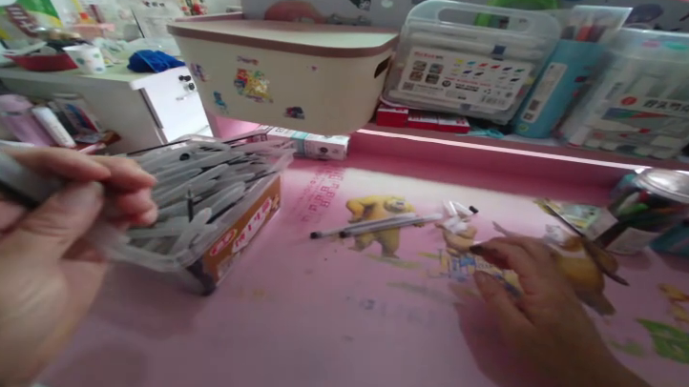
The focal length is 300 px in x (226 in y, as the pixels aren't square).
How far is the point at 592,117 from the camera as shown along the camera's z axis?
29.5 centimetres

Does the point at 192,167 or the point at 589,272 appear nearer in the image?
the point at 192,167

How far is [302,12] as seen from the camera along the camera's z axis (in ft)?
1.17

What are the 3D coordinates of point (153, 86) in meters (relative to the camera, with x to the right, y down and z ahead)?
(-0.544, -0.400, 0.781)

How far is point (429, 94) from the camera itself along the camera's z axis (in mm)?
338

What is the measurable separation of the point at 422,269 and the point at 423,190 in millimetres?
166

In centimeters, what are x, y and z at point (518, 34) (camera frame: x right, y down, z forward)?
(18.7, -22.2, 26.9)

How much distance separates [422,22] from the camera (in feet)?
0.93

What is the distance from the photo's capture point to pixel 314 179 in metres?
0.49

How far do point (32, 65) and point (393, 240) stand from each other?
3.494 feet

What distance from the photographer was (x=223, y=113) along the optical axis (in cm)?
34.4

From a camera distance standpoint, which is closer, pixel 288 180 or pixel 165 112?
pixel 288 180

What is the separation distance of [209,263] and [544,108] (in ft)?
1.36

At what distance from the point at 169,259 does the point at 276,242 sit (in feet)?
0.51

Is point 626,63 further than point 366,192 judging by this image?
No

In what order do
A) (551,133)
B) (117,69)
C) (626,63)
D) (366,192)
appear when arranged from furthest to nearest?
1. (117,69)
2. (366,192)
3. (551,133)
4. (626,63)

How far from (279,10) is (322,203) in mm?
382

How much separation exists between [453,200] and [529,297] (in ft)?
0.72

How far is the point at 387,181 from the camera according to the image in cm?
49.6

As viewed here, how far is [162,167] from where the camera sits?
27.8 centimetres

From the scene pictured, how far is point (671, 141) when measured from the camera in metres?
0.29

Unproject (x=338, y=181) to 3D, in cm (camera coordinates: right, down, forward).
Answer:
(-0.9, -2.9, 49.4)

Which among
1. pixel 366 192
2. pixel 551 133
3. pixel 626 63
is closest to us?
pixel 626 63
